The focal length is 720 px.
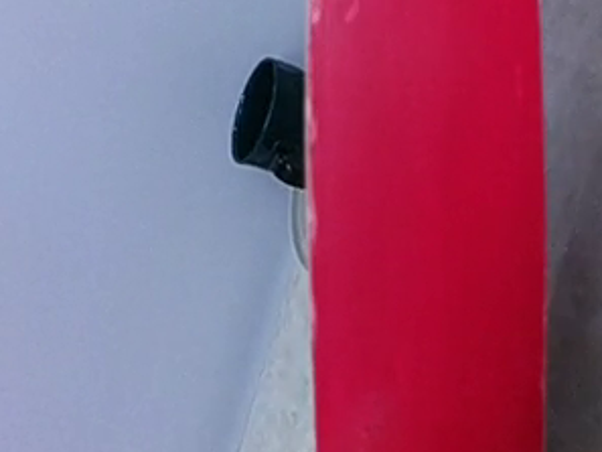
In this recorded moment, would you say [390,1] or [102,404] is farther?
[102,404]

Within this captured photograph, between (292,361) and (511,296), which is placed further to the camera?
(292,361)

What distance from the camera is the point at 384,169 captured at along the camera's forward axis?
0.076m

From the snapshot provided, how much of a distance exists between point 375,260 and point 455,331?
0.011 m

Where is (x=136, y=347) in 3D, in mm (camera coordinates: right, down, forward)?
(-162, 119, 686)

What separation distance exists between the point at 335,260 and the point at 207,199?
0.596 metres

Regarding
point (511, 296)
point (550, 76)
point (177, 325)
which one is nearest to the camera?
point (511, 296)

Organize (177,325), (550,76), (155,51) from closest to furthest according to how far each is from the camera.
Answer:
(550,76), (155,51), (177,325)

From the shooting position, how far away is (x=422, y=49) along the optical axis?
0.077m

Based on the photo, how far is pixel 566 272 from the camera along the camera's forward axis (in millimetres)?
354

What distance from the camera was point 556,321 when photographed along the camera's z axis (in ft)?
1.161

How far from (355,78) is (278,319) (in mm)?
614

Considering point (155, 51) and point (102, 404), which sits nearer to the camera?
point (155, 51)

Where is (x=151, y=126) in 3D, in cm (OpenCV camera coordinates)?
(-13.5, -8.7, 62.8)

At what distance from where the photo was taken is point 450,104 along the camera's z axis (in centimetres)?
7.6

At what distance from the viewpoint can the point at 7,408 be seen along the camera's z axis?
66.3 cm

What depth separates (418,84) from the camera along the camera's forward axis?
0.077 metres

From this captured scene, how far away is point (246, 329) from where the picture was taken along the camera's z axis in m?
0.716

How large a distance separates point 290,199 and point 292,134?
158 millimetres

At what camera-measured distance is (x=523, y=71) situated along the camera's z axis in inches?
2.94

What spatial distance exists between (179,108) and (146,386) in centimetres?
27.7

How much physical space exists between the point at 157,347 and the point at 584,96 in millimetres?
482

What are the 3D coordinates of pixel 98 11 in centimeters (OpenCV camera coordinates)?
(-17.8, -18.0, 58.3)
